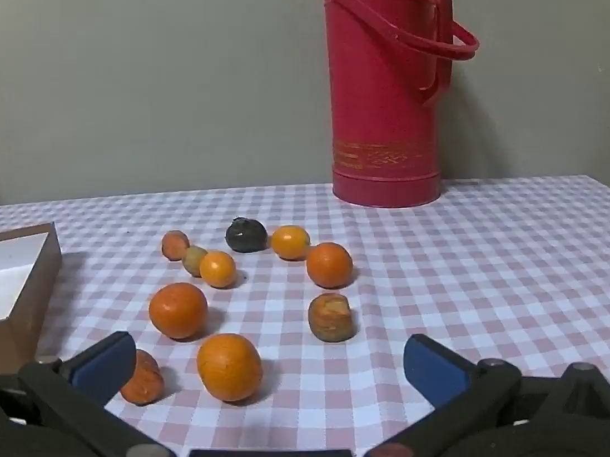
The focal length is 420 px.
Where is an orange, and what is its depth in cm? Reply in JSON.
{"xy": [288, 241], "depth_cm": 38.3}
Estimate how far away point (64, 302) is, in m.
0.34
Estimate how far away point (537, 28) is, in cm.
51.3
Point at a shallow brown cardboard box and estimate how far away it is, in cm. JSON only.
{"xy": [1, 346], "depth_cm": 23.5}
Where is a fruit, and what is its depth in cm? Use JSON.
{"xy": [230, 369], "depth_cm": 21.2}
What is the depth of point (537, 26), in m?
0.51
